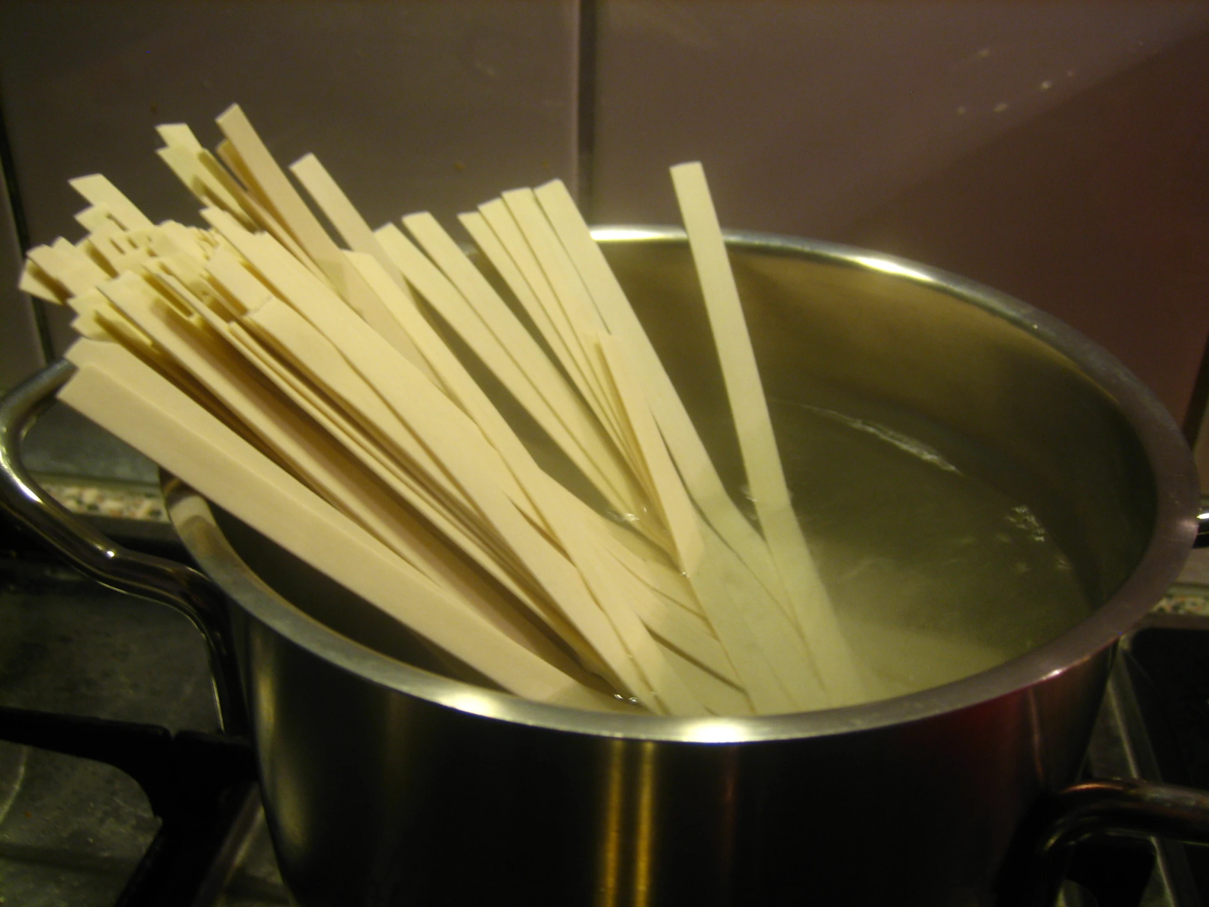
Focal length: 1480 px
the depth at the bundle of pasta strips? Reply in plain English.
The camera's distance to the bundle of pasta strips comes out to 32.1cm.

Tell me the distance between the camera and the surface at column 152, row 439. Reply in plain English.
The distance from the camera to the surface at column 152, row 439 is 29.6cm.

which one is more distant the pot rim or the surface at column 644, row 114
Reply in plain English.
Of the pair the pot rim and the surface at column 644, row 114, the one farther out is the surface at column 644, row 114.

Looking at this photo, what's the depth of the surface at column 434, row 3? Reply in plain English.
Along the camera's viewing axis, the surface at column 434, row 3 is 45.8cm out.

